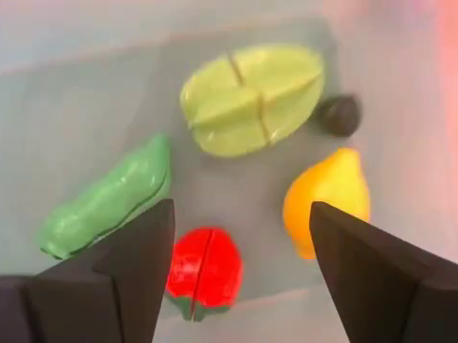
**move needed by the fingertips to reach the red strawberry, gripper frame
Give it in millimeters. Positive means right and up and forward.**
-15, -46, 28

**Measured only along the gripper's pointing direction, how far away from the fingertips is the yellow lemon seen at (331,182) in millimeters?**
34

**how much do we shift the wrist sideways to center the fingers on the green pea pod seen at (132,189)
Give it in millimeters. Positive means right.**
-52

